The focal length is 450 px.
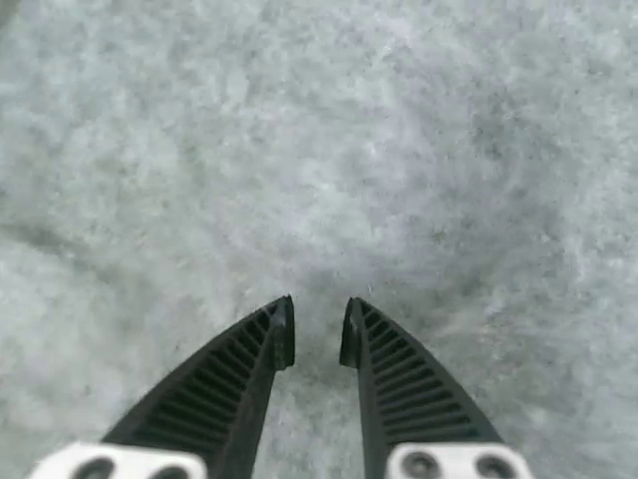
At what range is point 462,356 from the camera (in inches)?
6.02

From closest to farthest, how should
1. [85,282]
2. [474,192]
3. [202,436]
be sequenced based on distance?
[202,436] → [85,282] → [474,192]

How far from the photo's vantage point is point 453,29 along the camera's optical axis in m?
0.16

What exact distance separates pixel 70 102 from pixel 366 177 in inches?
3.75

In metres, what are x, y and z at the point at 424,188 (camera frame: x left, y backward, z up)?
(-0.033, -0.154, 0.018)

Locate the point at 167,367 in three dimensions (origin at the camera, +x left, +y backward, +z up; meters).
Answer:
(0.049, -0.139, -0.039)

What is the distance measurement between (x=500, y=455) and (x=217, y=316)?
9.4cm

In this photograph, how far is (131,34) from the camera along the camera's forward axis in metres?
0.14

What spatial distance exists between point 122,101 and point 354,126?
0.243ft

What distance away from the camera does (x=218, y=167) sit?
0.14m

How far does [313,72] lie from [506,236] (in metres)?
0.09

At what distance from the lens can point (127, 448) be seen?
73 mm

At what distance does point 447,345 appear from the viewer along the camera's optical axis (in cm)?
15.2

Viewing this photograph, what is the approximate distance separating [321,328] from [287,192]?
0.151ft

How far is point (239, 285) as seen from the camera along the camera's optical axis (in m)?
0.14

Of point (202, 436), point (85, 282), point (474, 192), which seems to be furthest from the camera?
point (474, 192)

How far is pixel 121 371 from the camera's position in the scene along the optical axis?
0.14 m

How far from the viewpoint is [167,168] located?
0.14 meters

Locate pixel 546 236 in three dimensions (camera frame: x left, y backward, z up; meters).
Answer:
(-0.077, -0.159, 0.001)

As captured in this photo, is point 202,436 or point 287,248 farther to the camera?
point 287,248

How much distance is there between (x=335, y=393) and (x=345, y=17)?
125mm

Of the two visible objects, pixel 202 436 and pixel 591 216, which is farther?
pixel 591 216
